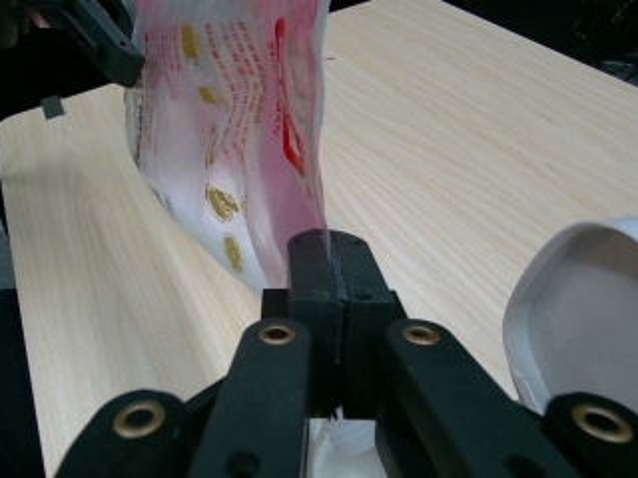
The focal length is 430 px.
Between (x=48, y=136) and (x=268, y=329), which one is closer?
(x=268, y=329)

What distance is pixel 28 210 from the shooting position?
365 mm

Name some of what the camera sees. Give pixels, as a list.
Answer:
- bag (234,110)

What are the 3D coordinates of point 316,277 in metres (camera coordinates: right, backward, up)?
(-0.001, -0.090, -0.008)

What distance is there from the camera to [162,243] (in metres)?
0.336

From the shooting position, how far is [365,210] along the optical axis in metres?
0.356

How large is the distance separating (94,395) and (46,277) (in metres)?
0.113

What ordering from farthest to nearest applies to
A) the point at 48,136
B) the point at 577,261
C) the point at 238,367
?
the point at 48,136 > the point at 577,261 > the point at 238,367

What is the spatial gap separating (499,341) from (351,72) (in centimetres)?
34.0

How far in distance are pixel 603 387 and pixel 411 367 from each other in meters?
0.088

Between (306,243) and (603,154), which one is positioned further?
(603,154)

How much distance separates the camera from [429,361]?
6.9cm

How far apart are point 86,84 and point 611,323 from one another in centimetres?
124.5

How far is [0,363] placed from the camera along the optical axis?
0.345m

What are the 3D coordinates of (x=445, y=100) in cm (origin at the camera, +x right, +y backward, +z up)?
(12.8, -45.3, 14.2)

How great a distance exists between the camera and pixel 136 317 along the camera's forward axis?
11.54 inches

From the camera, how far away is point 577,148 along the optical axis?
0.400 m

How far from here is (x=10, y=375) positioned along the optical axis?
34.1 cm
